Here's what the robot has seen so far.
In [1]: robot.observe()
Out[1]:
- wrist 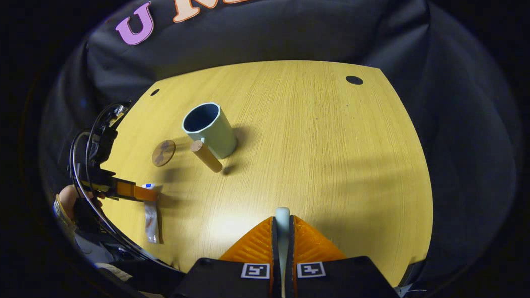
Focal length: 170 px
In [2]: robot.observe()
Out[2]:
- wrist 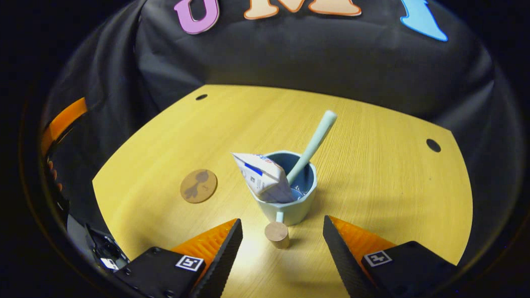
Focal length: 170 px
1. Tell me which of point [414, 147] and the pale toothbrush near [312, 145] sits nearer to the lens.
the pale toothbrush near [312, 145]
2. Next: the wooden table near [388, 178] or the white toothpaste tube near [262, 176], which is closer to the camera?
the white toothpaste tube
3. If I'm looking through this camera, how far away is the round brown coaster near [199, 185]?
about 29.3 cm
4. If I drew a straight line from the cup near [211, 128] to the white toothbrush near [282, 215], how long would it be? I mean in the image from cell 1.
about 19.3 cm
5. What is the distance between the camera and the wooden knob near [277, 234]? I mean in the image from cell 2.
about 12.6 cm
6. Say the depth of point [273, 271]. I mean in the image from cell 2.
about 16.4 cm
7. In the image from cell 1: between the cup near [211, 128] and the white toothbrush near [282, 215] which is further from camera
the cup
